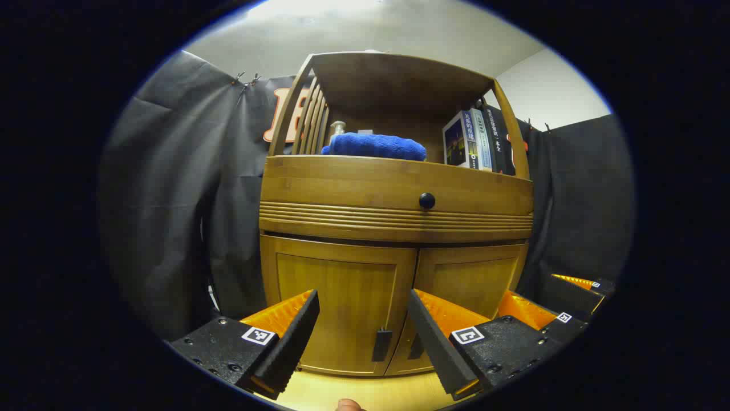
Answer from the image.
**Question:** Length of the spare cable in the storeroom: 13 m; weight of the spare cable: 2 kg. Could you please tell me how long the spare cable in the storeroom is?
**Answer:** It is 13 m long.

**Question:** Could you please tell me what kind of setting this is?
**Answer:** It is an indoor space with a wooden cabinet standing in front of dark hanging sheets.

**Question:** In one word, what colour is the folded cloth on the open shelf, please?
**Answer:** Blue

**Question:** Between the folded blue towel at x=376, y=146 and the round black knob at x=426, y=200, what's the distance? Answer in a sentence.
**Answer:** distance from the folded blue towel at x=376, y=146 to the round black knob at x=426, y=200 is roughly 13.5 centimeters

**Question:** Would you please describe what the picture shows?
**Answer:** A fisheye view shows a wooden cabinet with a drawer, two doors and an open shelf holding books and a folded cloth, with black and orange gripper jaws in the foreground.

